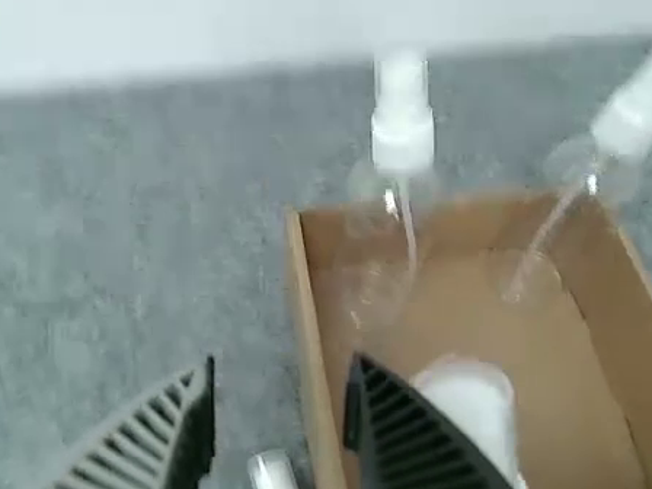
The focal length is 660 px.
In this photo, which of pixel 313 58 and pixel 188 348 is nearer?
pixel 188 348

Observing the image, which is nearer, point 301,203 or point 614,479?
point 614,479

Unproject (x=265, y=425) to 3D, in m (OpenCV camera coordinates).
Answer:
(-0.028, 0.083, 0.296)

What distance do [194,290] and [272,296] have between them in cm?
4.1

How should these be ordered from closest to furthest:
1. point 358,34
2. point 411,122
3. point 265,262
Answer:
point 411,122
point 265,262
point 358,34

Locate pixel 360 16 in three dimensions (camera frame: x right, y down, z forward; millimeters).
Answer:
(23, -152, 451)

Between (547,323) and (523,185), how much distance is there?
102mm

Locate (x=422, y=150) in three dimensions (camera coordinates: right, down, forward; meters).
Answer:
(0.037, -0.036, 0.257)

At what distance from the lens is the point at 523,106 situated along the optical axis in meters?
0.456

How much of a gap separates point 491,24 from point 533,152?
0.361 ft

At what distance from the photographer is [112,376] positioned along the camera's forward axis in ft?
1.001

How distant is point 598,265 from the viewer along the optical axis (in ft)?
1.090

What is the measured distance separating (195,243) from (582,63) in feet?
1.034

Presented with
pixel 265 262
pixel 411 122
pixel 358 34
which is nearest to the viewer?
pixel 411 122

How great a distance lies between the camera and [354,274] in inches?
13.68

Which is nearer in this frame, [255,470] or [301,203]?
[255,470]

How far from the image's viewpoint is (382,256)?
0.341 m

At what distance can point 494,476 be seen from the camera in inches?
3.72

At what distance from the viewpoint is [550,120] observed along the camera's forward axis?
449 mm

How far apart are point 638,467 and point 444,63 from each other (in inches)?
11.67

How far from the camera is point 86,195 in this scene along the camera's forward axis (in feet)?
1.227

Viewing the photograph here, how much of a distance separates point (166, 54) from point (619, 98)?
0.943 ft

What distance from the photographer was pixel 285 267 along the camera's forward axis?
13.03 inches
